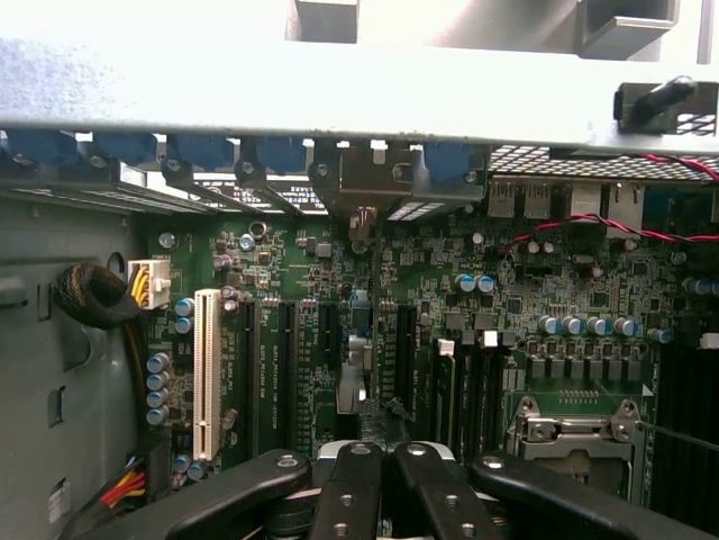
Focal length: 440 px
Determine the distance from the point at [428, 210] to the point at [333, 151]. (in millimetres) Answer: Approximately 57 mm
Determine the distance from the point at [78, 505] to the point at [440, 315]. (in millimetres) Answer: Approximately 188 mm
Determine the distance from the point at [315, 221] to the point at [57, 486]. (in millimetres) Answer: Approximately 160 mm
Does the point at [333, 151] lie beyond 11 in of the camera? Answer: No
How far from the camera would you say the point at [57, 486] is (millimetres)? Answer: Approximately 176 mm
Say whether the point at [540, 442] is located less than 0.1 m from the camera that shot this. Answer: No
